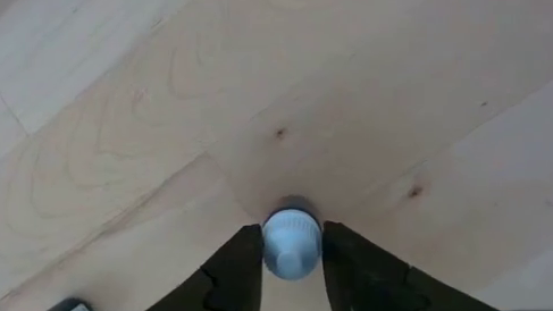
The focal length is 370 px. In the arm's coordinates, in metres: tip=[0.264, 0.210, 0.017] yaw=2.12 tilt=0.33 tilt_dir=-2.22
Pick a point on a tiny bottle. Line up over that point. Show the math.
Tiny bottle: at (292, 240)
Going straight down, the gripper lands at: (289, 232)
Gap right in the picture ≈ 0.001 m
Gap up in the picture ≈ 0.002 m
Picture right, in the arm's axes = (cos(yaw), sin(yaw)) = (cos(2.12), sin(2.12)) = (-0.522, 0.853)
Picture up, in the arm's axes = (-sin(yaw), cos(yaw)) = (-0.853, -0.522)
Move = gap right × picture right + gap up × picture up = 0.001 × (-0.522, 0.853) + 0.002 × (-0.853, -0.522) = (-0.002, 0.000) m
Goal = tip + move = (0.264, 0.210) + (-0.002, 0.000) = (0.262, 0.210) m
Length of the move = √((-0.002)² + 0.000²) = 0.002 m
Already lined up (within 0.02 m)? 0.002 < 0.02, so yes
